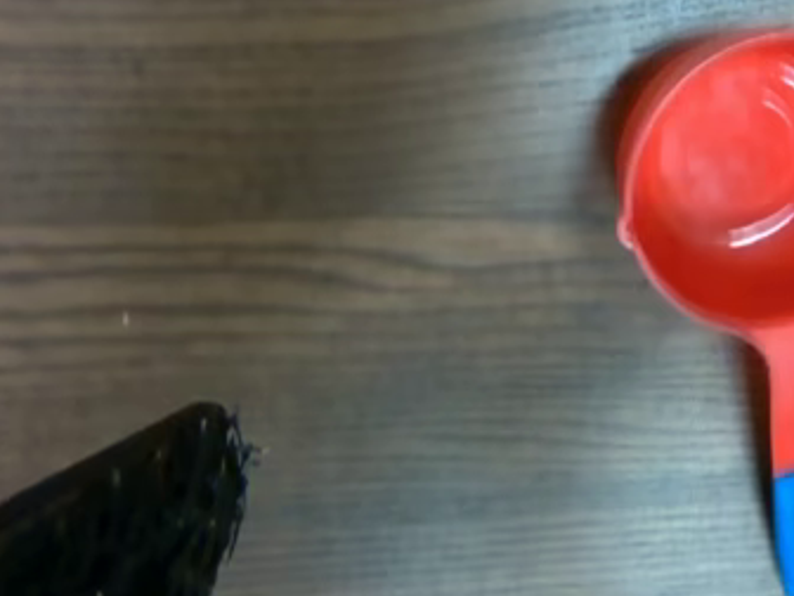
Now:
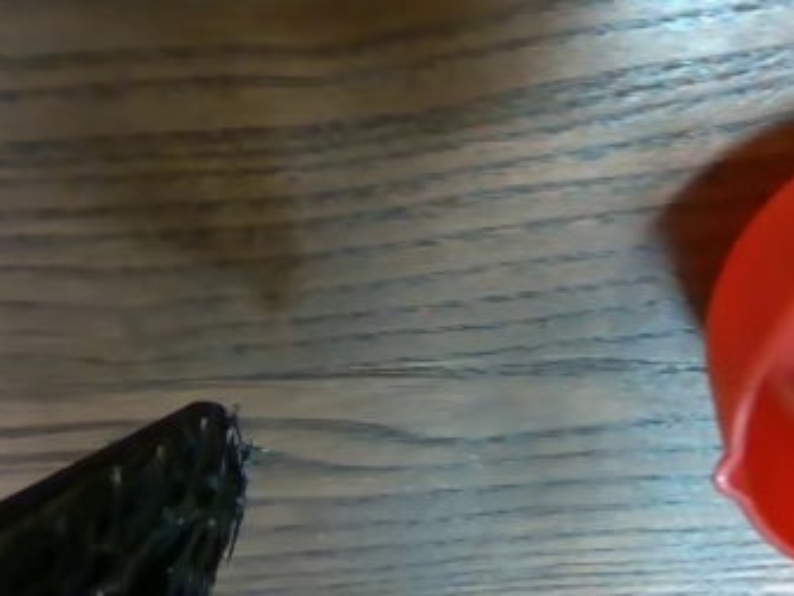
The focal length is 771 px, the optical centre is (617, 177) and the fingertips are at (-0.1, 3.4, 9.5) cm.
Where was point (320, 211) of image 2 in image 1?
[374, 97]
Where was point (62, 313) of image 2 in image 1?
[203, 164]
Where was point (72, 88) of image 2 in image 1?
[230, 12]
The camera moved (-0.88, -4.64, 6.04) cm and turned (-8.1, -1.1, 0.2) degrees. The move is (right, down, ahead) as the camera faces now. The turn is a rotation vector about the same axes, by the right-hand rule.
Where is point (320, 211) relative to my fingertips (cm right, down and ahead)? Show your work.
In image 1: (374, 97)
Lens distortion: small
Corrected for the turn = (374, 97) rotated by (8.1, 1.1, -0.2) degrees = (384, -14)
Parallax in y = -14 - 211 = -225 px
Pixels from centre = -14 - 177 = -191 px
Depth = (focal length * move down - pixels from centre * move ahead) / parallax = (771 * (-4.64) - (-191) * 6.04) / (-225) = (-3577.44 - (-1153.64)) / (-225) = -2423.8 / (-225) = 10.8 cm
Right of the camera = (x - centre x) * depth / focal length = (320 - 617) * 10.8 / 771 = -4.2 cm
Down from the camera = (y - centre y) * depth / focal length = (211 - 177) * 10.8 / 771 = 0.5 cm
From the fingertips = (right, down, depth) - fingertips = (-4.2, 0.5, 10.8) - (-0.1, 3.4, 9.5) = (-4.1, -2.9, 1.3) cm
Between the fingers? no
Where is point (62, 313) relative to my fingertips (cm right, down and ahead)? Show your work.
In image 1: (203, 164)
Lens distortion: small
Corrected for the turn = (203, 164) rotated by (8.1, 1.1, -0.2) degrees = (217, 56)
Parallax in y = 56 - 313 = -257 px
Pixels from centre = 56 - 177 = -121 px
Depth = (focal length * move down - pixels from centre * move ahead) / parallax = (771 * (-4.64) - (-121) * 6.04) / (-257) = (-3577.44 - (-730.84)) / (-257) = -2846.6 / (-257) = 11.1 cm
Right of the camera = (x - centre x) * depth / focal length = (62 - 617) * 11.1 / 771 = -8.0 cm
Down from the camera = (y - centre y) * depth / focal length = (313 - 177) * 11.1 / 771 = 2.0 cm
From the fingertips = (right, down, depth) - fingertips = (-8.0, 2.0, 11.1) - (-0.1, 3.4, 9.5) = (-7.9, -1.4, 1.6) cm
Between the fingers? no
